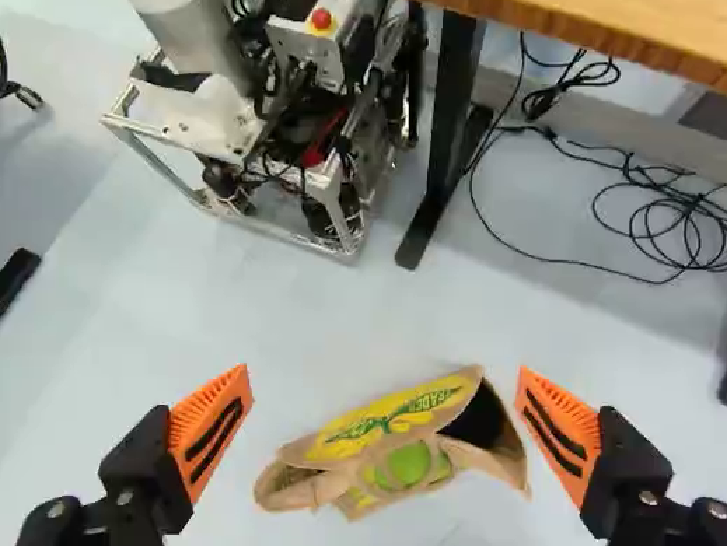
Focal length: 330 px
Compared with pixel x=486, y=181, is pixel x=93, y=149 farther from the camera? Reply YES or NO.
YES.

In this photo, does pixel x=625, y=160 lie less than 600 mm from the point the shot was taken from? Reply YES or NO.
NO.

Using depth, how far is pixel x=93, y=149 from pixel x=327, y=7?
Approx. 1133 mm.

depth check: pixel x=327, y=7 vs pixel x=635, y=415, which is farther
Pixel x=635, y=415.

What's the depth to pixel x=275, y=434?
Approx. 858 mm.

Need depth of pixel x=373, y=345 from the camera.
Approx. 908 mm.

